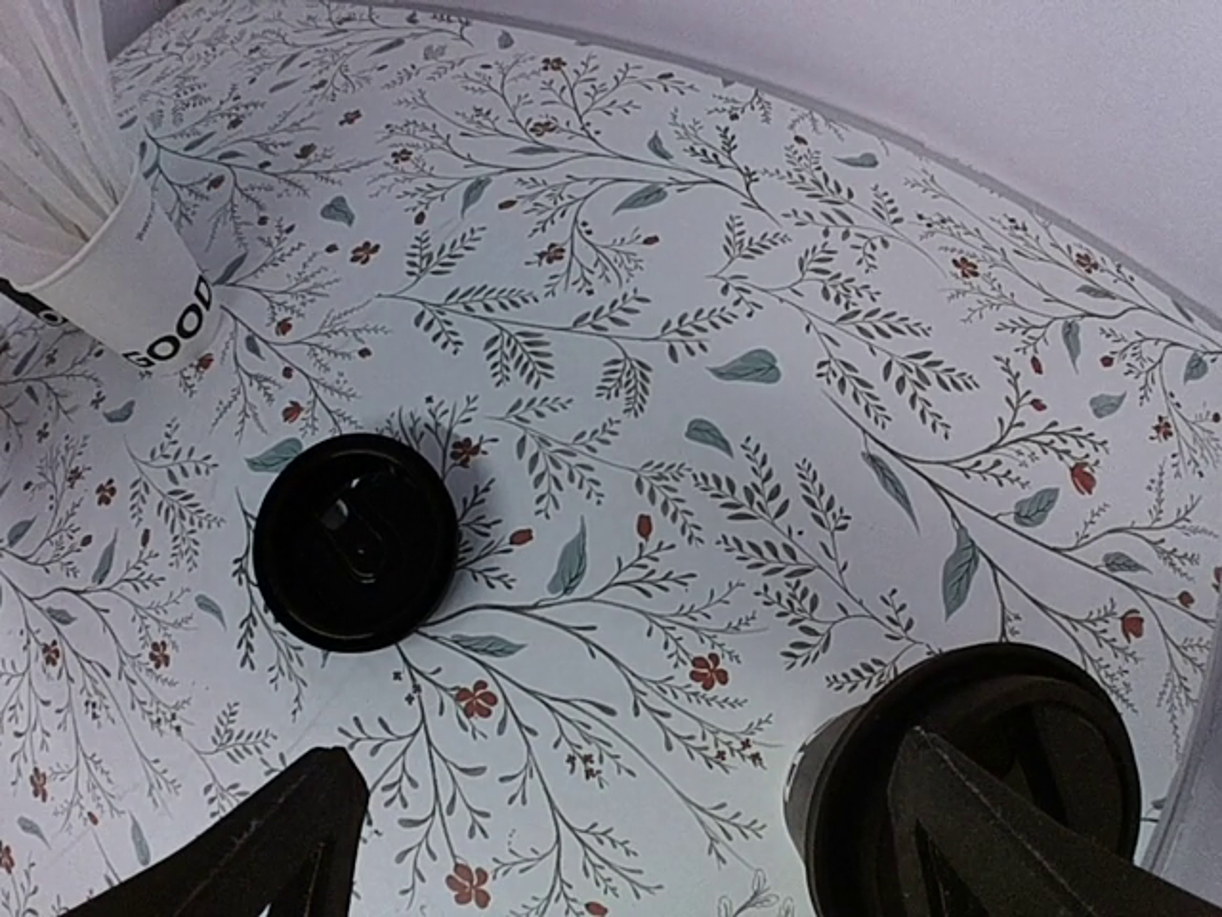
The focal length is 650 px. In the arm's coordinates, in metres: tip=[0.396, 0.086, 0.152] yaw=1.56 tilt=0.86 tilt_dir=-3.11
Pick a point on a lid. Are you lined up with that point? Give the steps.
Lid: at (358, 524)
Going straight down, the gripper lands at: (639, 752)
Error right in the image ≈ -0.115 m
Error up in the image ≈ 0.090 m
Image right, in the arm's axes = (cos(yaw), sin(yaw)) = (cos(1.56), sin(1.56)) = (0.011, 1.000)
Image up, in the arm's axes = (-sin(yaw), cos(yaw)) = (-1.000, 0.011)
Move = error right × image right + error up × image up = -0.115 × (0.011, 1.000) + 0.090 × (-1.000, 0.011) = (-0.091, -0.114) m
New position = tip + move = (0.396, 0.086) + (-0.091, -0.114) = (0.305, -0.028) m
Length of the move = √((-0.091)² + (-0.114)²) = 0.146 m
Lined up (within 0.02 m)? 0.146 ≥ 0.02, so no
